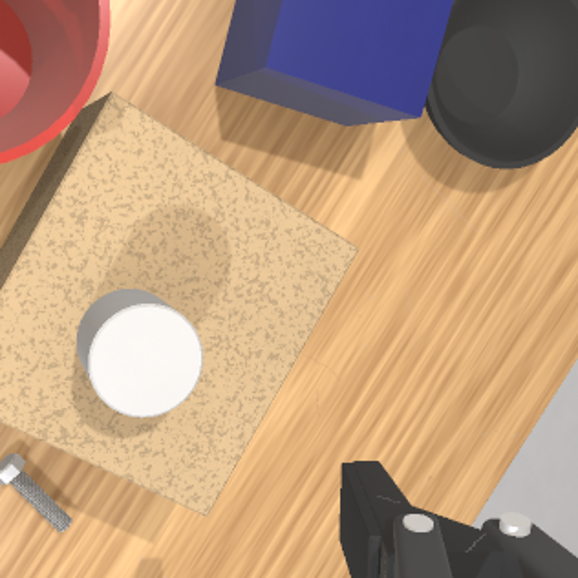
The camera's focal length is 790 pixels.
### Determine the displacement, expressed in the gripper frame, that brings the fingertips to the cylinder seen at <139, 353>.
left: 7 millimetres, then up: 5 millimetres, then forward: 71 millimetres

### Please estimate how far the box seen at <167, 249> lies ahead of the gripper tips along its pointing axis.
1: 209 millimetres 2: 149 millimetres 3: 76 millimetres 4: 106 millimetres
4

### Side of the bowl seen at <513, 68> with respect to the end effector: left or right?
1: left 2: right
2

### I need to line up with the block seen at <339, 35>. How far sideways?
1: right: 59 millimetres 2: left: 59 millimetres
1

